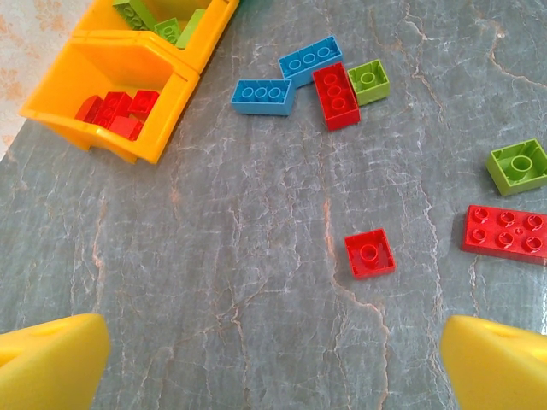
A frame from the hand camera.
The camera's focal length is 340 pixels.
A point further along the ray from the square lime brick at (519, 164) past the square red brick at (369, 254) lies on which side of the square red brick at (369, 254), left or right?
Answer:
left
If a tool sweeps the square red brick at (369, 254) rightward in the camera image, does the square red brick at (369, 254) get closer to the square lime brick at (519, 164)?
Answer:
yes
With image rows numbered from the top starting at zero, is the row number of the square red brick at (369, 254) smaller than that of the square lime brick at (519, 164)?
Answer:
no
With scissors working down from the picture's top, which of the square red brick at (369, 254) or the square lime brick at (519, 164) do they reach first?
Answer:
the square lime brick
